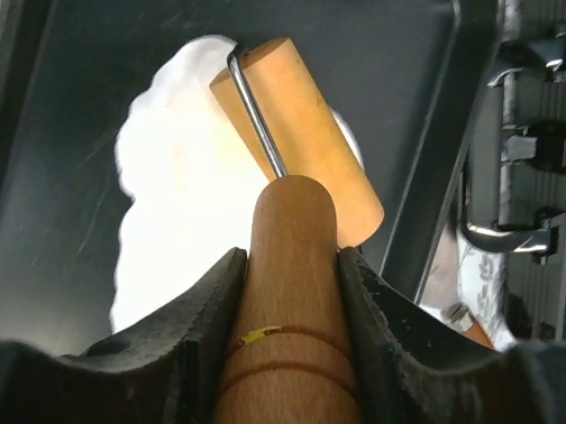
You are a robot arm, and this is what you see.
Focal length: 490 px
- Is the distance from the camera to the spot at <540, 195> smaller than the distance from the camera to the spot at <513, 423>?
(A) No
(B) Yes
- A
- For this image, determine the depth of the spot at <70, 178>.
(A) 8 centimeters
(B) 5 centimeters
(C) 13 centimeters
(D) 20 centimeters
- D
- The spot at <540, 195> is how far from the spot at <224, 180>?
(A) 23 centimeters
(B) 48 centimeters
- A
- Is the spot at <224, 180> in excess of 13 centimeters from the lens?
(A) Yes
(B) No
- A
